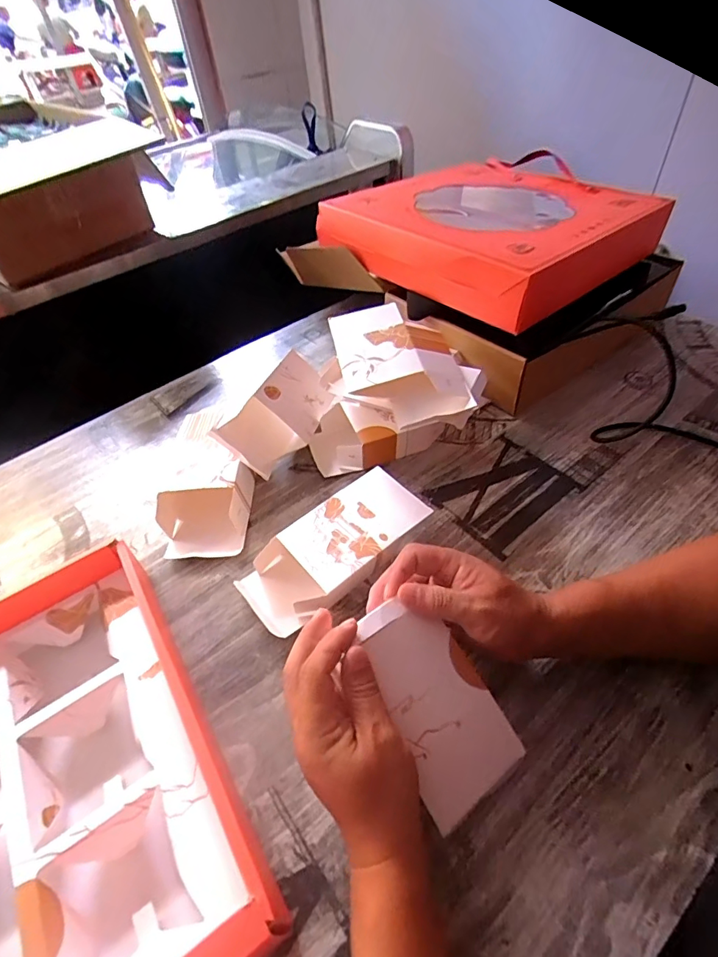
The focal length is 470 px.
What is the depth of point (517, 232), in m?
0.652
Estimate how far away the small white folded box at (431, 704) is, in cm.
34.3
